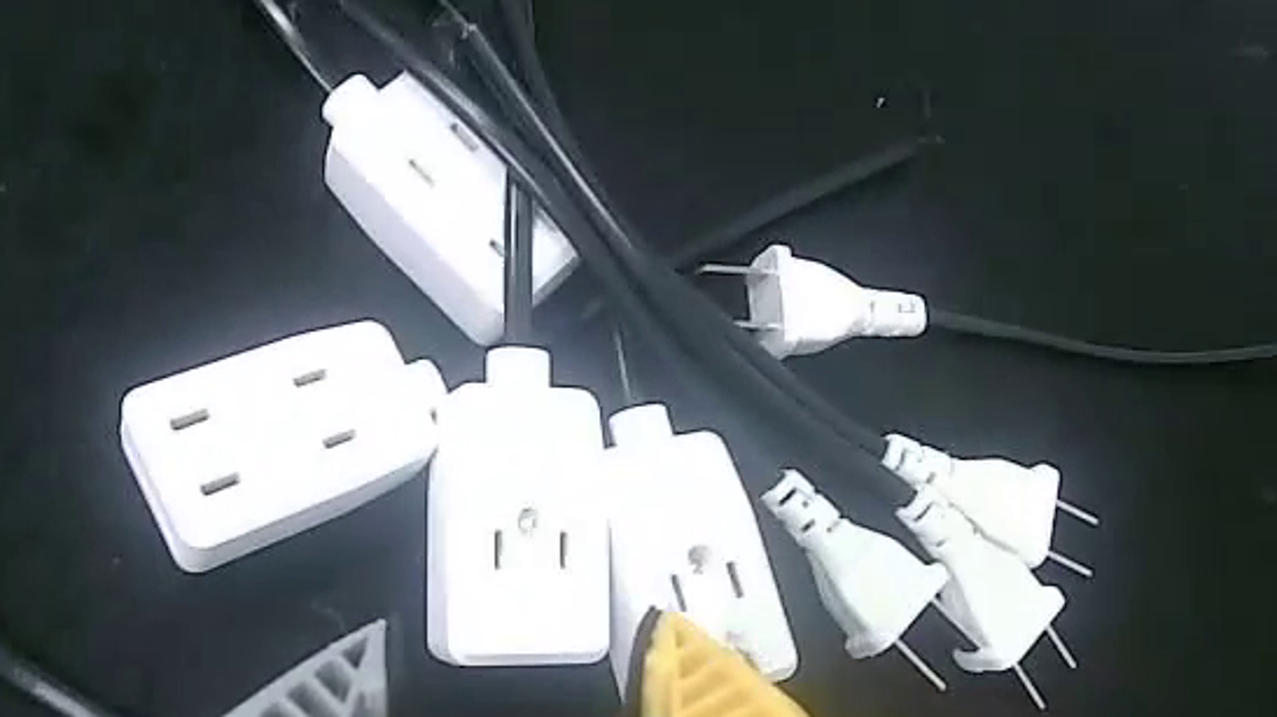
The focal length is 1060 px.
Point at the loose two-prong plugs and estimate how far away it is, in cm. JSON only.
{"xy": [848, 571], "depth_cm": 21.0}
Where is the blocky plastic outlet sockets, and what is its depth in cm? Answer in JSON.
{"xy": [278, 435], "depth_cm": 17.6}
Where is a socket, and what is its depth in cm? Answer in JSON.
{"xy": [519, 540], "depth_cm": 18.1}
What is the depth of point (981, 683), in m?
0.221
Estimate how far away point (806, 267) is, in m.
0.224
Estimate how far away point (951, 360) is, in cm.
24.1
